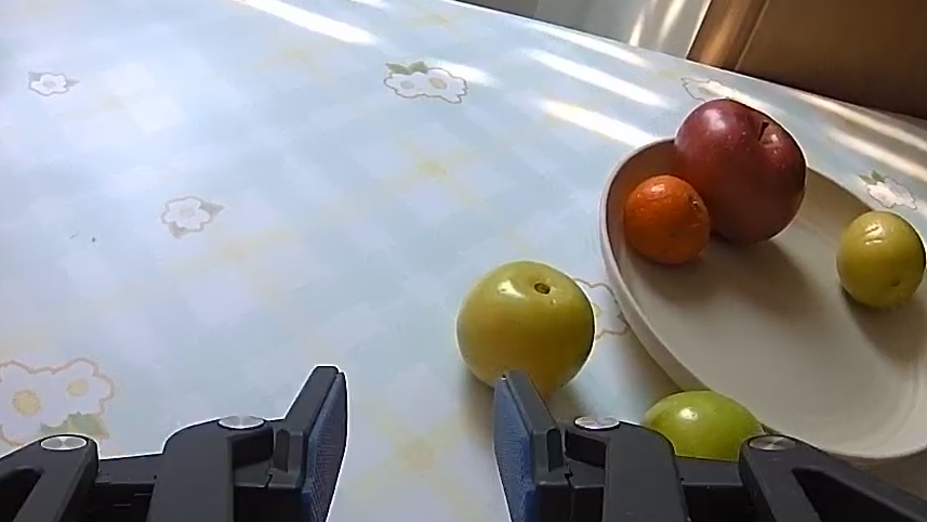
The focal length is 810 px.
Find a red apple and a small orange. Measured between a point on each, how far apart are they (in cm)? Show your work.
Red apple: pixel (733, 154), depth ≈ 34.0 cm
Small orange: pixel (667, 222), depth ≈ 33.5 cm
Gap in the image plane ≈ 4.5 cm
Depth gap = 34.0 − 33.5 = 0.5 cm
Total distance = √(gap in the image plane² + depth gap²) = √(4.5² + 0.5²) = 4.5 cm
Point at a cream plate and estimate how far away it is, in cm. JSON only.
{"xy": [757, 325], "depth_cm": 33.5}
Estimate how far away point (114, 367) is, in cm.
25.5
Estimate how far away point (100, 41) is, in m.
0.396
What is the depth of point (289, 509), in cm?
10.0
